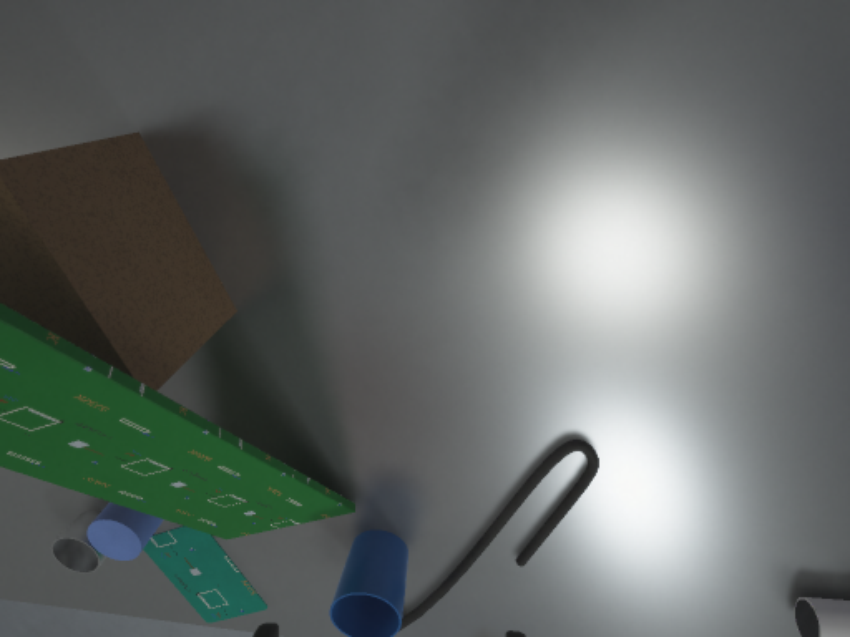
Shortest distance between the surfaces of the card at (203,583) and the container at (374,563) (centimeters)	8.2
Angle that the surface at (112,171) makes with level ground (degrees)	90
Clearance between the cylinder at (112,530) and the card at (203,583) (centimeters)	0.6
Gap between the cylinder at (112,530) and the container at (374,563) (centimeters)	12.2
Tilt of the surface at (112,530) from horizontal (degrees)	1
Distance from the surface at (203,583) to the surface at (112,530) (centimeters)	8.3
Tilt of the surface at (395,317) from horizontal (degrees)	0
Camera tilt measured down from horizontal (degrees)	64
